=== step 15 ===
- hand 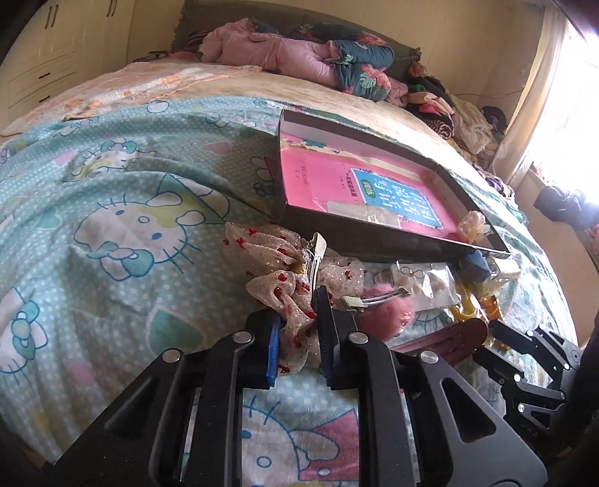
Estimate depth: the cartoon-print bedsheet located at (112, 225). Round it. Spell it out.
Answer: twelve centimetres
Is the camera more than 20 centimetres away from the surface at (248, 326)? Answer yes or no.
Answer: no
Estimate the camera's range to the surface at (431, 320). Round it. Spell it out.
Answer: fifteen centimetres
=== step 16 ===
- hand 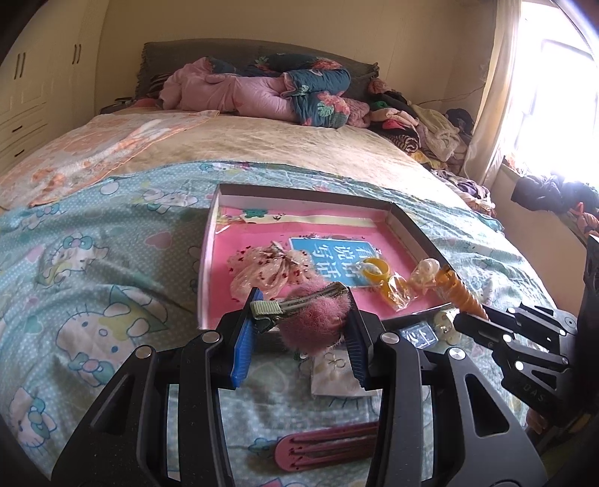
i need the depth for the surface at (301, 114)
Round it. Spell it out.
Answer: one hundred seven centimetres
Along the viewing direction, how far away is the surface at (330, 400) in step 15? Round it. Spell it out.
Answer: ten centimetres
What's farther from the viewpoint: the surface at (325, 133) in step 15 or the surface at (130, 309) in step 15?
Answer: the surface at (325, 133) in step 15
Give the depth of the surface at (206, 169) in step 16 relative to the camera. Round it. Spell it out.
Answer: forty-one centimetres
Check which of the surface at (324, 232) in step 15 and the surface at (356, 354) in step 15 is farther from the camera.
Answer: the surface at (324, 232) in step 15
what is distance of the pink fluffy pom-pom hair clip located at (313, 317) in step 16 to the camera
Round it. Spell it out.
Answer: ten centimetres
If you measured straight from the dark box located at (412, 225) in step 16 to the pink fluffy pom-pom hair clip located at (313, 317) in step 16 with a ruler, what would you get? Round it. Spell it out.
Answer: thirty-one centimetres
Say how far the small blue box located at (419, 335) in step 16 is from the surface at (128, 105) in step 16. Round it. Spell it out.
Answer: two hundred thirty-six centimetres
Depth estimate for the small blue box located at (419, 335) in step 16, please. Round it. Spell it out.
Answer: eighteen centimetres
